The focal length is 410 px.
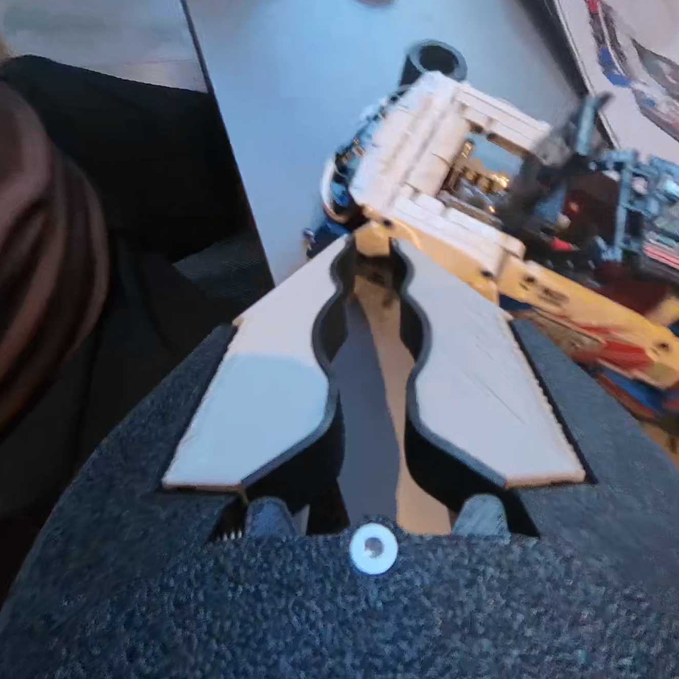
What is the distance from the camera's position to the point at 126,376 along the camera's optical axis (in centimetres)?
28.3

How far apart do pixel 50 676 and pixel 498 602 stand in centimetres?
4.7

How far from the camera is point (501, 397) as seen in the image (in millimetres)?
77

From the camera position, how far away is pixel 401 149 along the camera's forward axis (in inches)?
7.38

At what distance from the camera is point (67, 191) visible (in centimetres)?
28.3

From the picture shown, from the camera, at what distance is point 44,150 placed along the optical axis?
0.267 meters

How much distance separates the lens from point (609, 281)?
0.551ft

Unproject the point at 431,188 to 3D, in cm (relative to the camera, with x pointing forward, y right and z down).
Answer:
(18.3, 4.4, -7.3)

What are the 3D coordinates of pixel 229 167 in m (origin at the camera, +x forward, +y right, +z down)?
(0.459, -0.122, -0.199)

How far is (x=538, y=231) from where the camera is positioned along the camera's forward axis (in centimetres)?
17.4

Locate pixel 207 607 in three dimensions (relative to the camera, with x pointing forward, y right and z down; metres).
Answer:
(0.053, -0.014, 0.029)

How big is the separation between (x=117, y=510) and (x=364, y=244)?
141mm

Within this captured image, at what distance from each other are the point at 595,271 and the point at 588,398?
11.6 centimetres

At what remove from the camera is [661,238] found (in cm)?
15.8

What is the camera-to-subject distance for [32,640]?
2.19 inches

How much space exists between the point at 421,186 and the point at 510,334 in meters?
0.117

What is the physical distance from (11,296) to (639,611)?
282 mm
